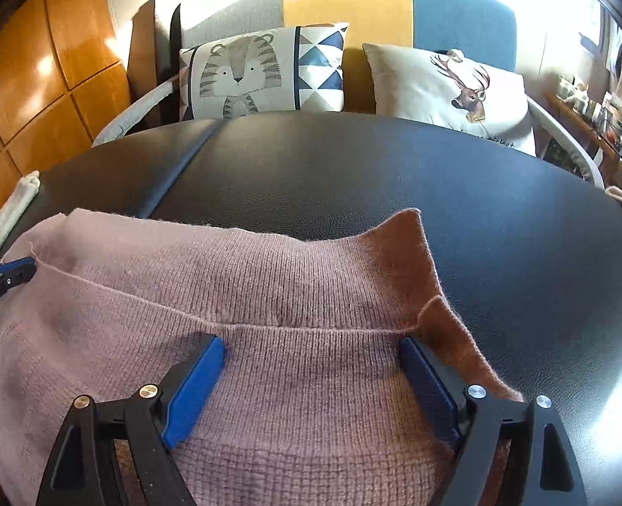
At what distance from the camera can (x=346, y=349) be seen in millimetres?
98

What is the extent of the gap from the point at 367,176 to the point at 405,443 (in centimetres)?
19.1

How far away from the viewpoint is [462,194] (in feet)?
0.641

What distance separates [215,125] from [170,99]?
24.77 inches

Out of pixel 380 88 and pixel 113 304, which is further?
pixel 380 88

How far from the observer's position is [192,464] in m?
0.061

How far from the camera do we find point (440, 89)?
497mm

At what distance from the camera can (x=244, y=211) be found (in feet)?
0.628

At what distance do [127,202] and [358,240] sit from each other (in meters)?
0.232

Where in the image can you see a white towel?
[5, 213]

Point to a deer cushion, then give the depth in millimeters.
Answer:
[456, 90], 489 millimeters

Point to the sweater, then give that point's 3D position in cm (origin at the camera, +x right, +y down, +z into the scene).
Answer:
(273,273), at (-1.7, 0.9, 12.1)

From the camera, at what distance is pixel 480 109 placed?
49.4 cm

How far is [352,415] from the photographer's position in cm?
7.9

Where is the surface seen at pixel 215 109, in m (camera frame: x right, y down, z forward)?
(-0.272, -0.416, 0.640)

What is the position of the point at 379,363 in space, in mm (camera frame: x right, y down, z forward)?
(27, 43, 94)

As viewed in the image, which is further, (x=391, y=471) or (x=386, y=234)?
(x=386, y=234)

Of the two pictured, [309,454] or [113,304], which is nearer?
[309,454]

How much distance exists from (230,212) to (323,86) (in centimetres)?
57.2

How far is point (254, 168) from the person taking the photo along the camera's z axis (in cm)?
22.6
